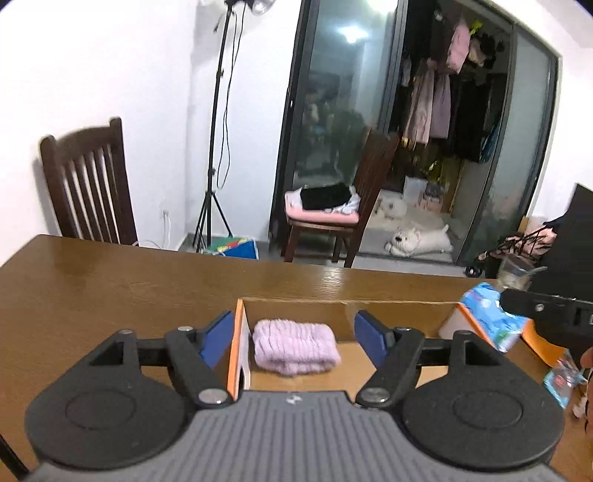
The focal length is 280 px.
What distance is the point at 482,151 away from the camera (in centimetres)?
259.5

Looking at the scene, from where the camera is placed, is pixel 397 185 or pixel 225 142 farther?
pixel 397 185

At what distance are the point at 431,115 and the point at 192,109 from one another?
7.600ft

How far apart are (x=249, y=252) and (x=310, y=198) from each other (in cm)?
45.0

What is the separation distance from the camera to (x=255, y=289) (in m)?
0.447

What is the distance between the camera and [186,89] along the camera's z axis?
1322 mm

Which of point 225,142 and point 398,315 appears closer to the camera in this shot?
point 398,315

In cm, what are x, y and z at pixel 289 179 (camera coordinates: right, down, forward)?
(-4.3, -44.8, 177.3)

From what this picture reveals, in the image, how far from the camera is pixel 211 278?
1.478 feet

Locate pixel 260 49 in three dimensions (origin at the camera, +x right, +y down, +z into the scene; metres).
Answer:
(-0.202, -1.129, 1.274)

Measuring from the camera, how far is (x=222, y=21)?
43.22 inches

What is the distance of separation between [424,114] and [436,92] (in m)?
0.300

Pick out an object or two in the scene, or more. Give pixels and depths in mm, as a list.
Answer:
- light stand [212,136]: 1360 mm
- folded lilac towel [294,346]: 307 mm
- open cardboard box [296,307]: 340 mm
- brown wooden table [111,296]: 363 mm
- dark wooden chair [88,182]: 613 mm

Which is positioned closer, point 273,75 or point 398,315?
point 398,315

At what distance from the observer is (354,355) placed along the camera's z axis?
34.6 cm

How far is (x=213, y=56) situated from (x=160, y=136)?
60.4cm

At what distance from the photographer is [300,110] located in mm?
1553

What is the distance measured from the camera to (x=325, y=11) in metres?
1.244
